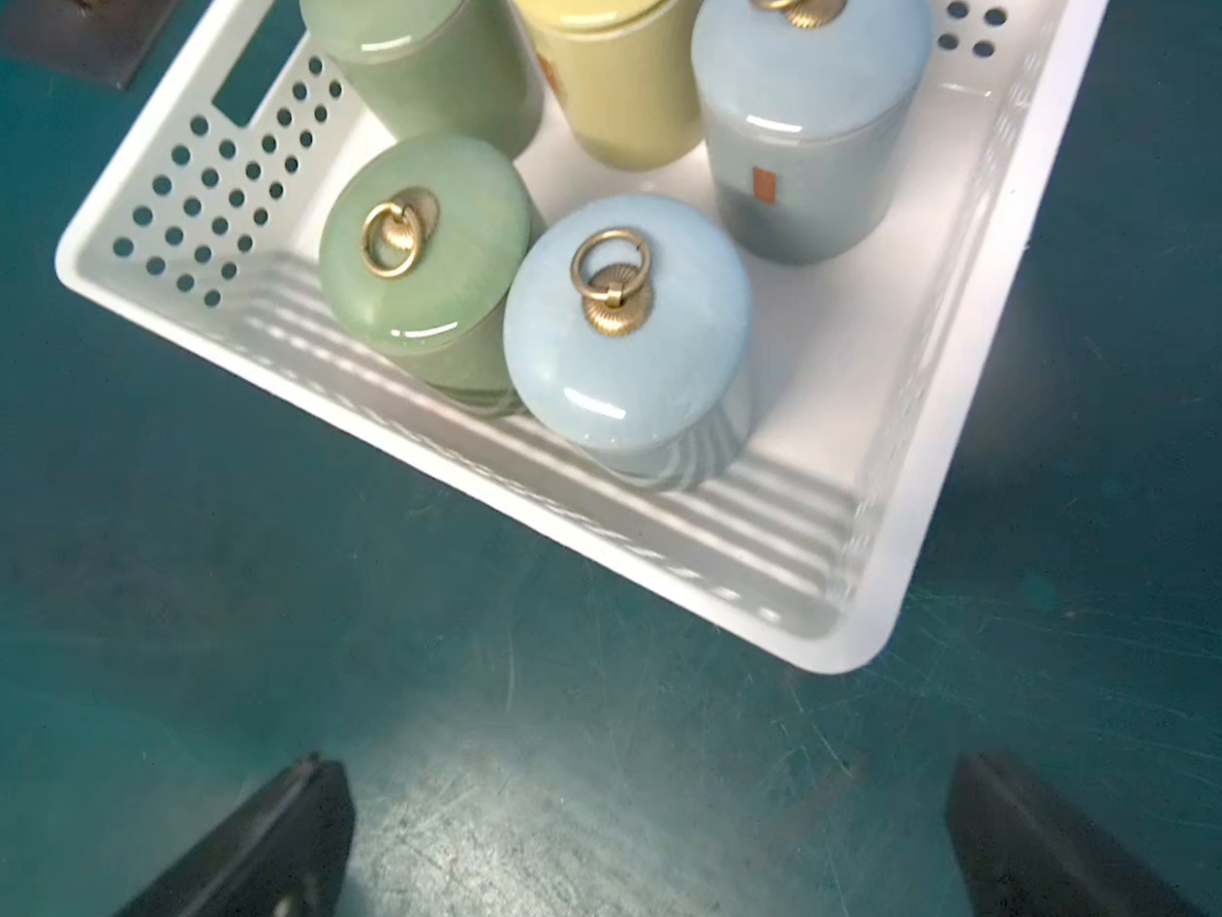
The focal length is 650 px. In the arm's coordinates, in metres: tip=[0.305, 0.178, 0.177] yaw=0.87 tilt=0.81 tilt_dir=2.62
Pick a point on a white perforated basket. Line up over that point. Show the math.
White perforated basket: pixel (614, 557)
Where the gripper would land: (717, 731)
Error right in the image ≈ -0.021 m
Error up in the image ≈ 0.049 m
Image right, in the arm's axes = (cos(yaw), sin(yaw)) = (cos(0.87), sin(0.87)) = (0.645, 0.764)
Image up, in the arm's axes = (-sin(yaw), cos(yaw)) = (-0.764, 0.645)
Move = error right × image right + error up × image up = -0.021 × (0.645, 0.764) + 0.049 × (-0.764, 0.645) = (-0.051, 0.016) m
Target = tip + move = (0.305, 0.178) + (-0.051, 0.016) = (0.254, 0.194) m
Distance to move = √((-0.051)² + 0.016²) = 0.053 m
Lined up before the move (within 0.02 m)? 0.053 ≥ 0.02, so no
